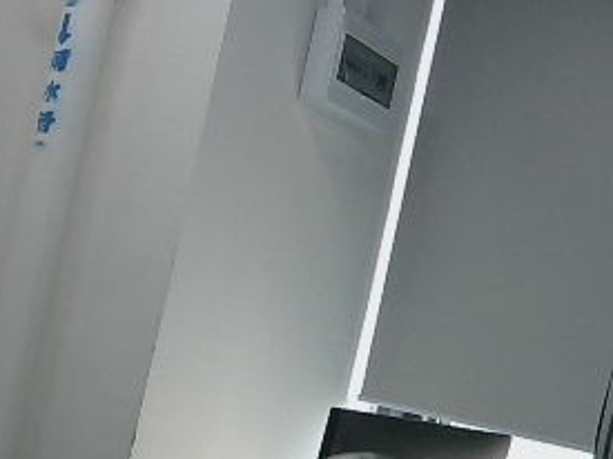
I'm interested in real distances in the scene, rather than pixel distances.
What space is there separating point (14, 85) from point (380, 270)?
3.763 ft

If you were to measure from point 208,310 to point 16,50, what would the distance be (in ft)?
3.103

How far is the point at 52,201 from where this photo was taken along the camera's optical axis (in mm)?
2581

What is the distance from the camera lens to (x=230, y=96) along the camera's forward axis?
2.527 meters

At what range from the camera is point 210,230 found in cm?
250.9

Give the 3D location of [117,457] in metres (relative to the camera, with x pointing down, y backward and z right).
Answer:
(0.536, -2.392, -0.446)

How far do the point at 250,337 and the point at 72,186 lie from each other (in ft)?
1.922

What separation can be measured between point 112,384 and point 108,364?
0.053 meters

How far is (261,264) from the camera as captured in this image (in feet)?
8.729

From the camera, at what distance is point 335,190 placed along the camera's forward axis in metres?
2.867

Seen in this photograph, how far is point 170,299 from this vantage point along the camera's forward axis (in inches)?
95.56

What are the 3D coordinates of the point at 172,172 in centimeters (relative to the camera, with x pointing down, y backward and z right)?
(-13.3, -248.5, -31.7)

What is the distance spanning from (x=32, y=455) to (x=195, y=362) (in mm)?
481

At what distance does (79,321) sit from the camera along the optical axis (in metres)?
2.549

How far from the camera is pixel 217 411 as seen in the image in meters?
2.581

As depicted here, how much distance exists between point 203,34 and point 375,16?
1.990 ft

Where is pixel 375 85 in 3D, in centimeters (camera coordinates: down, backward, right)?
(-38.5, -288.1, 18.7)

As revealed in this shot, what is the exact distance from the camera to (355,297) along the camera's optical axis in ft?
9.794
